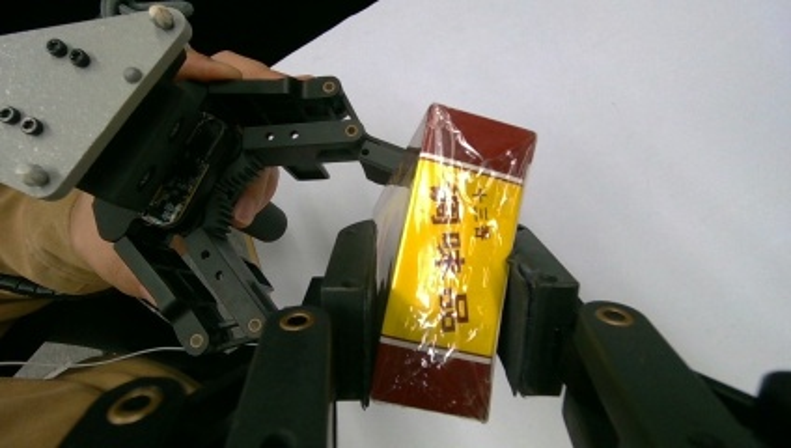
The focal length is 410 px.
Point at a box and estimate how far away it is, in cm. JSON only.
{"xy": [448, 271], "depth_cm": 8.3}
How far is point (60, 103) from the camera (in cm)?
11.2
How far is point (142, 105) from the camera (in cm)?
13.8
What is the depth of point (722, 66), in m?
0.272
